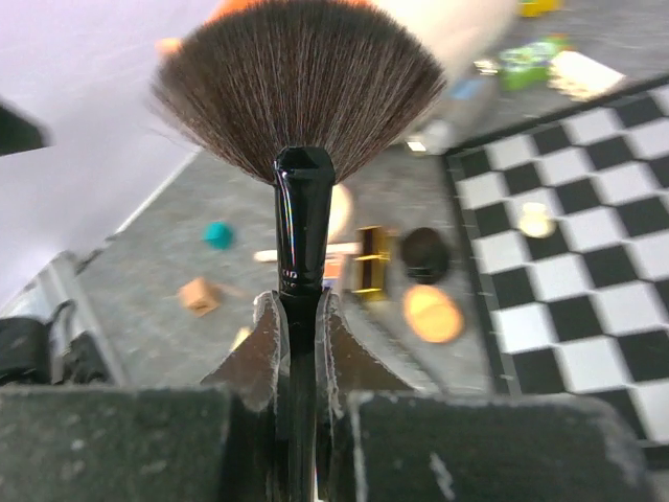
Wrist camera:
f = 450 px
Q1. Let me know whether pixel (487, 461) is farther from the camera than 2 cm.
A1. Yes.

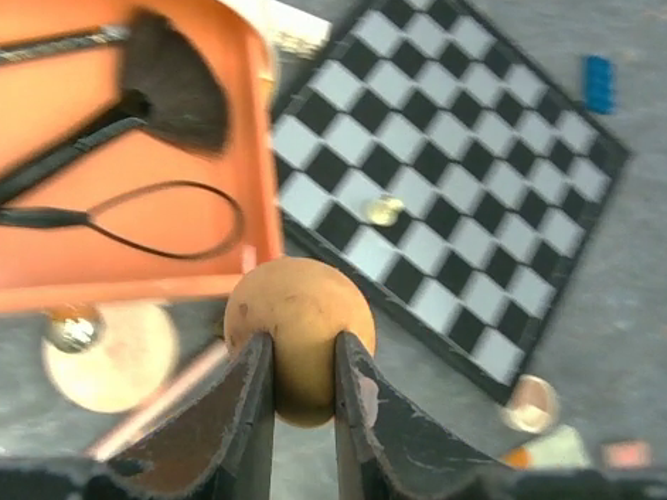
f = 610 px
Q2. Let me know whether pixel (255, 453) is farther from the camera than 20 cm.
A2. No.

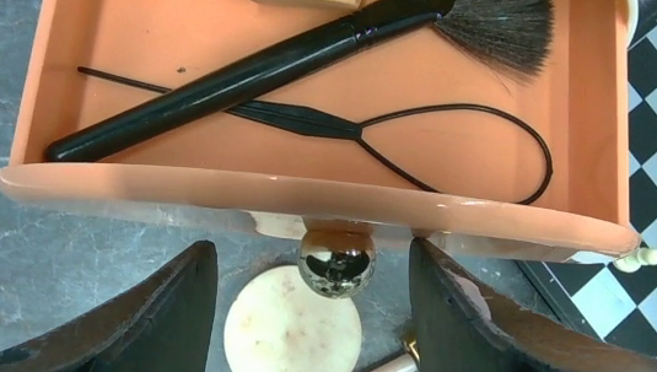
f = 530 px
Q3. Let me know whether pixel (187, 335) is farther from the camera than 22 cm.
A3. No.

